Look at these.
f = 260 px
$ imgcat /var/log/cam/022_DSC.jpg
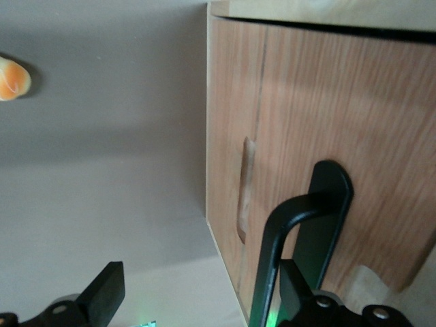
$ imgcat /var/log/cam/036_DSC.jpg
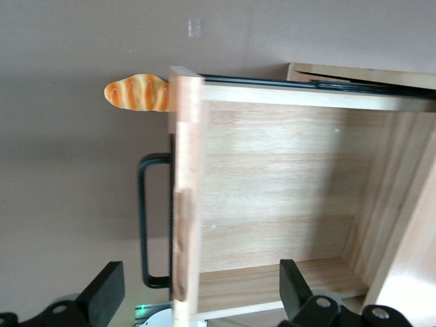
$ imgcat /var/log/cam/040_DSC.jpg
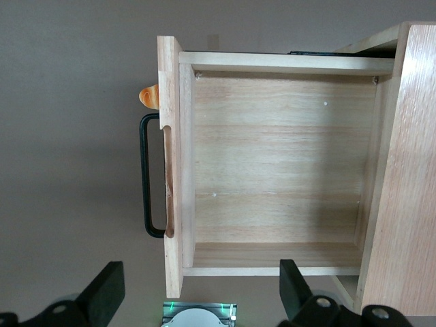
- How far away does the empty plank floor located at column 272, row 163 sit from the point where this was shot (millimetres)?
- 393mm
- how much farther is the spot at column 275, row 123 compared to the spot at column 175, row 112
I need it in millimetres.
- 104mm
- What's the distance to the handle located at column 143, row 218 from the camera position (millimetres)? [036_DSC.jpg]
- 276mm
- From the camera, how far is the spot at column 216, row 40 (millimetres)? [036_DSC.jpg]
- 467mm
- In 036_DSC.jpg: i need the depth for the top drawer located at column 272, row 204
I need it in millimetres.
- 371mm
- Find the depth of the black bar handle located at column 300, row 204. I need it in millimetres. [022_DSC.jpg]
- 138mm
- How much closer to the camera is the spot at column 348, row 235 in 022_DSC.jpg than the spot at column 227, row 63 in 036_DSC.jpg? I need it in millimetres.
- 354mm
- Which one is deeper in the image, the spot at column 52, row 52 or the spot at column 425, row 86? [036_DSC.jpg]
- the spot at column 52, row 52
